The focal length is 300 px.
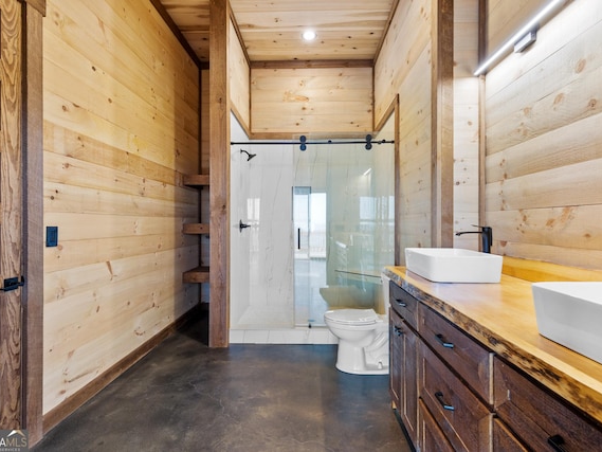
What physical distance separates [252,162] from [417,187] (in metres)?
2.01

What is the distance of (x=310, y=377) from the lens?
2.23m

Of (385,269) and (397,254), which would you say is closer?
(385,269)

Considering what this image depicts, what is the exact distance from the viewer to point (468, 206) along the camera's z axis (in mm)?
1834

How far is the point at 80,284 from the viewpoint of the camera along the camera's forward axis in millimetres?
1887

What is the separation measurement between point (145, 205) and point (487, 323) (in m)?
2.64

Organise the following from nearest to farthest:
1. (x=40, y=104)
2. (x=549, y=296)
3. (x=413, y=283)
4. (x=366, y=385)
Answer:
(x=549, y=296) → (x=413, y=283) → (x=40, y=104) → (x=366, y=385)

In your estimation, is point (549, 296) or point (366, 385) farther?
point (366, 385)

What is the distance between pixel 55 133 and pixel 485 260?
2266 millimetres

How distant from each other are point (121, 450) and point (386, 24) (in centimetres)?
399

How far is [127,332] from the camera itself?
7.79 feet

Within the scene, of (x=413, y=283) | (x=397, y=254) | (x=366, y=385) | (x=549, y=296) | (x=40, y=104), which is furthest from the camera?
(x=397, y=254)

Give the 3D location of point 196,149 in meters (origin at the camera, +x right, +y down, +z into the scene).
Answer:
(-1.29, -0.93, 3.72)

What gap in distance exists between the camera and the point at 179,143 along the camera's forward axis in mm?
3303

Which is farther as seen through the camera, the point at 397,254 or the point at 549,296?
the point at 397,254

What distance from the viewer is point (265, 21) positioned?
310 cm

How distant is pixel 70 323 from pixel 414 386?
6.34 ft

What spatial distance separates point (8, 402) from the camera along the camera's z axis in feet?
4.68

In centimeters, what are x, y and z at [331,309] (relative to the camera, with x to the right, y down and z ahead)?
(31, 86, 313)

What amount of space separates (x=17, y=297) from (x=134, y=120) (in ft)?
5.20

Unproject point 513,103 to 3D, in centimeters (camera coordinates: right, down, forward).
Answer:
(108, -62, 155)

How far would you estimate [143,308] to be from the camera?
2.60m

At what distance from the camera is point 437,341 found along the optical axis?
1.11 m
